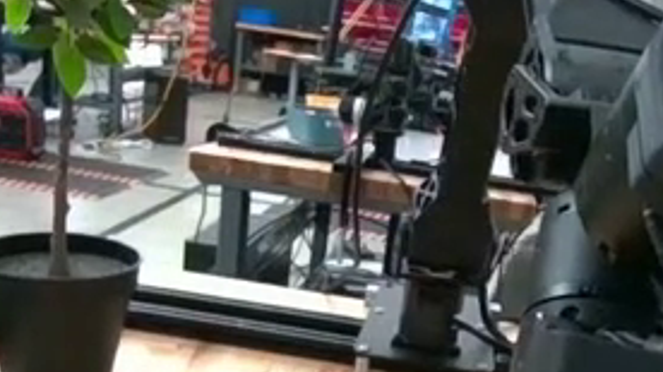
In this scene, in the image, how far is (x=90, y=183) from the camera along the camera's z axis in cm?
448.7

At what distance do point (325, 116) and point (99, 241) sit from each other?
1.41 meters

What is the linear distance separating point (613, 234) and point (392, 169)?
5.212ft

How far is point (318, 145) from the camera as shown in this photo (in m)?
1.98

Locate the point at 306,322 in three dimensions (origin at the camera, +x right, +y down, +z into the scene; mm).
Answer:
(-23, 136, 773)

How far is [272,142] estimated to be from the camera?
76.92 inches

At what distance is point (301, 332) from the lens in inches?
29.32

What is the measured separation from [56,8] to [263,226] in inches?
59.92

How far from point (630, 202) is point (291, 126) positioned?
189.7 centimetres

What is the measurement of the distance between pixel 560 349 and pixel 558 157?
8.3cm

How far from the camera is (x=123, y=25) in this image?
0.57 meters

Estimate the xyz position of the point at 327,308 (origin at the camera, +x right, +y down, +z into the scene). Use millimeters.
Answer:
(-2, 130, 823)

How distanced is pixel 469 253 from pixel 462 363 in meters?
0.10

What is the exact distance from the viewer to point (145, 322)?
2.497 ft

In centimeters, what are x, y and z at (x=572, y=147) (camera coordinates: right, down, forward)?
(8.2, -1.3, 25.9)

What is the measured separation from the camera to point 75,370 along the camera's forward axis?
615 millimetres

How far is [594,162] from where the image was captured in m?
0.22

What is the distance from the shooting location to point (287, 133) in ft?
6.85

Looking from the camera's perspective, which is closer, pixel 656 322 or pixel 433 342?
pixel 656 322
